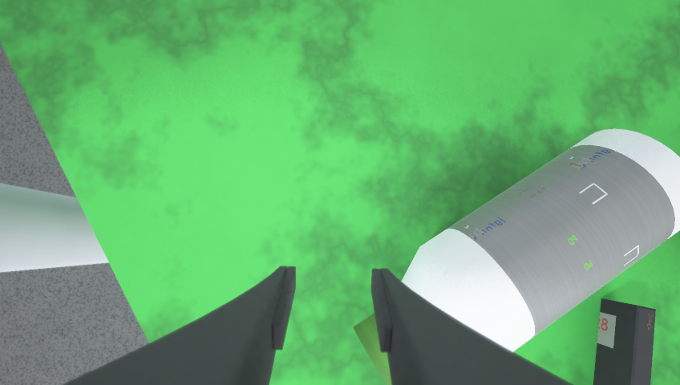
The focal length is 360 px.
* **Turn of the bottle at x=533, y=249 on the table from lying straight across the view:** 32°
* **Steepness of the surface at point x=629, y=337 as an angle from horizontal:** 90°
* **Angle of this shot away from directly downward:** 9°
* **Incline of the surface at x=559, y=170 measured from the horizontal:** 63°
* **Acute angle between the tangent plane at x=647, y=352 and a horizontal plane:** 0°
